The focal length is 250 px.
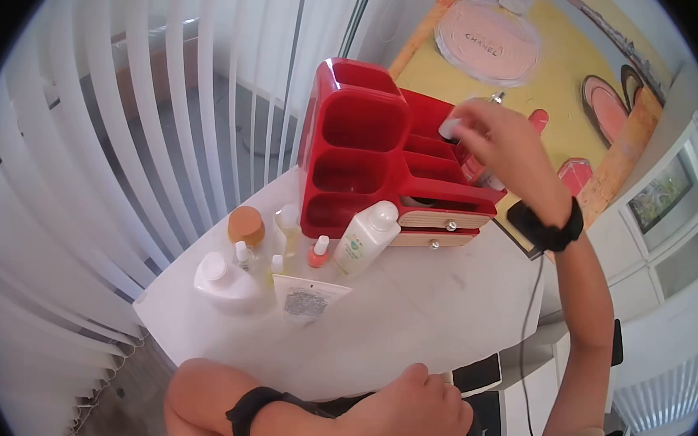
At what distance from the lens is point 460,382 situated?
0.506m

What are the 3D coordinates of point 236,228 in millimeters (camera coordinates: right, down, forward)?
(-163, 13, 344)

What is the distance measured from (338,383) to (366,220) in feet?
0.780

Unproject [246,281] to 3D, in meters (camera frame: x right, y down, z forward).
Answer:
(-0.106, 0.064, 0.241)

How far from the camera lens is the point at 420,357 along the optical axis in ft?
1.220

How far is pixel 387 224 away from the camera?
1.011 feet

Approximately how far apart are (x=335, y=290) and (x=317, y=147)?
18.3cm

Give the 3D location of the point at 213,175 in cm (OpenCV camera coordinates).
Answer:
(-43.1, -14.4, 72.3)

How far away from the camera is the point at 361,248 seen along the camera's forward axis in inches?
13.03

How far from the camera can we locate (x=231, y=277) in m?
0.230

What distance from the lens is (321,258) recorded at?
1.294ft

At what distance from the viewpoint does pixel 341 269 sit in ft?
1.301

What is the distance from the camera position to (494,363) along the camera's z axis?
551 mm

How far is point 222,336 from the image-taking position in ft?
0.949

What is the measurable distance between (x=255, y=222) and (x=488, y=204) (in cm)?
41.3
